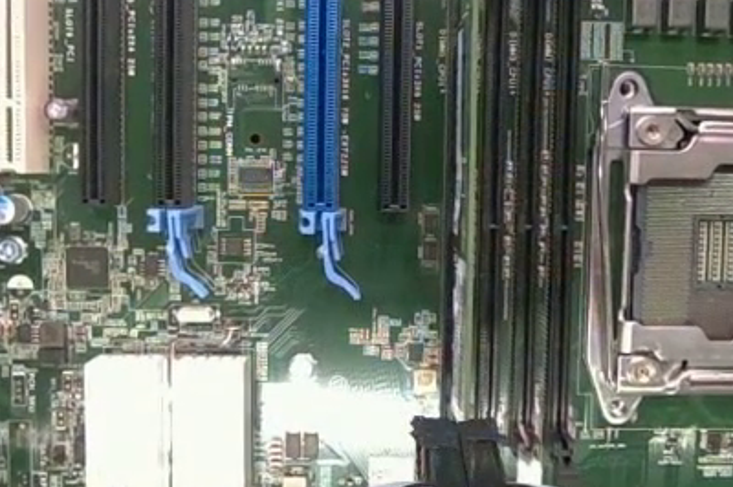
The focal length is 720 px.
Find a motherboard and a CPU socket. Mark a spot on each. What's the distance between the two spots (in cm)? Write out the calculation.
Motherboard: pixel (545, 101), depth: about 20.8 cm
CPU socket: pixel (719, 248), depth: about 21.2 cm
Gap in the image plane: about 6.7 cm
Depth gap = 21.2 - 20.8 = 0.4 cm
Total distance = sqrt(gap in the image plane^2 + depth gap^2) = sqrt(6.7^2 + 0.4^2) = 6.7 cm
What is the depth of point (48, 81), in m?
0.202
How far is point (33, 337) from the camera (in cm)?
20.7
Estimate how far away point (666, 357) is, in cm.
21.0
